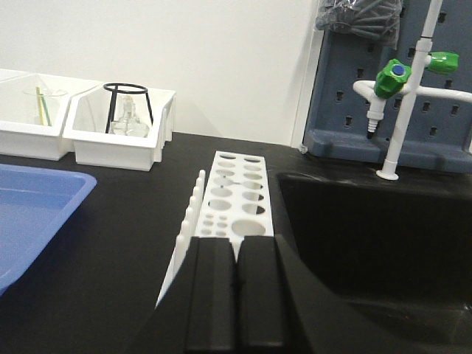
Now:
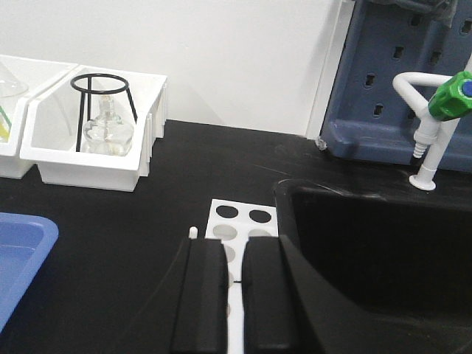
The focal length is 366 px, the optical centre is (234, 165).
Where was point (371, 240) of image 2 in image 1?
[347, 222]
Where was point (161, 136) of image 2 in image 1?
[170, 139]
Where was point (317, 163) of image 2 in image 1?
[300, 161]
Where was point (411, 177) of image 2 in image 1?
[377, 171]
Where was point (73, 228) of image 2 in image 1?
[103, 188]
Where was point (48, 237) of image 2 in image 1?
[87, 185]
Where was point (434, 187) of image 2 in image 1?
[397, 178]
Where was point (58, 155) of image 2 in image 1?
[93, 136]
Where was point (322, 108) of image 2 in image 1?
[303, 122]
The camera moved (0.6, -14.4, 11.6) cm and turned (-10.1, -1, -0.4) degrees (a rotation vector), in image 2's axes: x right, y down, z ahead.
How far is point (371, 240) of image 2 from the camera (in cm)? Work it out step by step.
In image 1: (347, 222)
Lens distortion: small
Corrected for the turn = (347, 222) rotated by (10.1, 1, 0.4) degrees = (352, 158)
Disparity in y = 158 − 240 = -82 px
Pixels from centre = 158 − 165 = -7 px
Depth = (focal length × move down − pixels from centre × move ahead) / disparity = (366 × (-14.4) − (-7) × 11.6) / (-82) = (-5270.4 − (-81.2)) / (-82) = -5189.2 / (-82) = 63.3 cm
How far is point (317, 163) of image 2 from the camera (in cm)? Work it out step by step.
In image 1: (300, 161)
Lens distortion: small
Corrected for the turn = (300, 161) rotated by (10.1, 1, 0.4) degrees = (308, 96)
Disparity in y = 96 − 163 = -67 px
Pixels from centre = 96 − 165 = -69 px
Depth = (focal length × move down − pixels from centre × move ahead) / disparity = (366 × (-14.4) − (-69) × 11.6) / (-67) = (-5270.4 − (-800.4)) / (-67) = -4470 / (-67) = 66.7 cm
